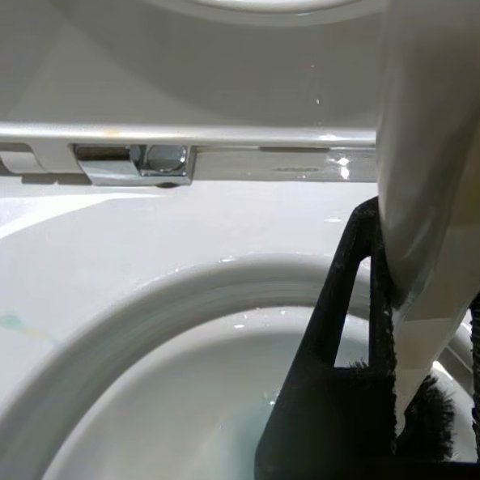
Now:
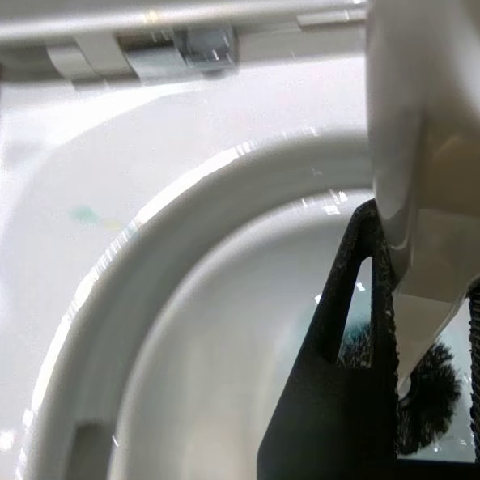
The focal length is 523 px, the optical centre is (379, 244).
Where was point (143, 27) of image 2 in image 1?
[101, 141]
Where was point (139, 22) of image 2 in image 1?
[97, 137]
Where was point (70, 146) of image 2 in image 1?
[7, 245]
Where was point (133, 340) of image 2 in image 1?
[44, 451]
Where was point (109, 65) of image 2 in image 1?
[61, 168]
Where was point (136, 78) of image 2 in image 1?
[87, 180]
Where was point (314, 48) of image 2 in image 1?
[268, 173]
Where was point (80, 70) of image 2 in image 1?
[30, 169]
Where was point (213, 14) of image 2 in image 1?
[170, 137]
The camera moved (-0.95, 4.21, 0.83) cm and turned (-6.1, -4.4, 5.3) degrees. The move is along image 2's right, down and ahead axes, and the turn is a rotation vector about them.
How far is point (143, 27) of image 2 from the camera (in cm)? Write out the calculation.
Match in image 1: (101, 141)
Lens distortion: small
Without the rotation = (101, 141) rotated by (6.1, 4.4, -5.3) degrees = (134, 111)
Parallax in y = 111 - 27 = 84 px
Pixels from centre = 111 - 244 = -133 px
Depth = (focal length × move down - pixels from centre × move ahead) / parallax = (523 × 4.21 - (-133) × 0.83) / 84 = (2201.83 - (-110.39)) / 84 = 2312.22 / 84 = 27.5 cm
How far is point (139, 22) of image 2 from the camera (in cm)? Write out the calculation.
Match in image 1: (97, 137)
Lens distortion: small
Without the rotation = (97, 137) rotated by (6.1, 4.4, -5.3) degrees = (130, 108)
Parallax in y = 108 - 22 = 86 px
Pixels from centre = 108 - 244 = -136 px
Depth = (focal length × move down - pixels from centre × move ahead) / parallax = (523 × 4.21 - (-136) × 0.83) / 86 = (2201.83 - (-112.88)) / 86 = 2314.71 / 86 = 26.9 cm
